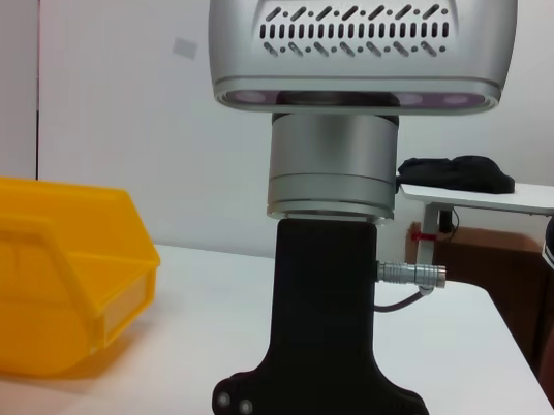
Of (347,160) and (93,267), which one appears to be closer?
(347,160)

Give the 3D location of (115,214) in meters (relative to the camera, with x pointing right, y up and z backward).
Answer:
(-0.141, -0.006, -0.543)

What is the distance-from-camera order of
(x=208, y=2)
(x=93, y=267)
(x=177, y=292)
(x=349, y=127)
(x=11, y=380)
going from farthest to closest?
(x=208, y=2) > (x=177, y=292) > (x=93, y=267) > (x=11, y=380) > (x=349, y=127)

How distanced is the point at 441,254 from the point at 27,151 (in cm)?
206.5

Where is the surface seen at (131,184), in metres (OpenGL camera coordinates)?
(-0.201, 0.032, -0.862)

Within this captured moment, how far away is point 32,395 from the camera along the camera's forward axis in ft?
1.397

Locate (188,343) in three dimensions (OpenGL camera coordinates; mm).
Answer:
(-75, -116, -535)

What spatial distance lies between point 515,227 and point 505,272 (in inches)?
16.41

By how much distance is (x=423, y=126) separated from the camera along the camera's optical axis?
8.986ft

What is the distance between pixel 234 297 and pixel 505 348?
26.5 centimetres

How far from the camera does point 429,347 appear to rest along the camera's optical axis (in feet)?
1.880

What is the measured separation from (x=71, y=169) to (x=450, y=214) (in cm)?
184.4

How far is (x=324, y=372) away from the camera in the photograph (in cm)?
23.9

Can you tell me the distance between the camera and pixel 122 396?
43.5 centimetres

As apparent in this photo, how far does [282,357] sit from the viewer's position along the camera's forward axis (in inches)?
9.50

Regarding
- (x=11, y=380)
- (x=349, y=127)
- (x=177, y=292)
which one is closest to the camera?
(x=349, y=127)

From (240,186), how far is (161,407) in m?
0.449

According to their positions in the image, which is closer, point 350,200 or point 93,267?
point 350,200

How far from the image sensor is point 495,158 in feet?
8.952

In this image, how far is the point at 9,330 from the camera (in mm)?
437

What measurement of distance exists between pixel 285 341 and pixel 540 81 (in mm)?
2702

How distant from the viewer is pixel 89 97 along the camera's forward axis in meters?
0.847

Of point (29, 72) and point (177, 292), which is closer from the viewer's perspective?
point (177, 292)
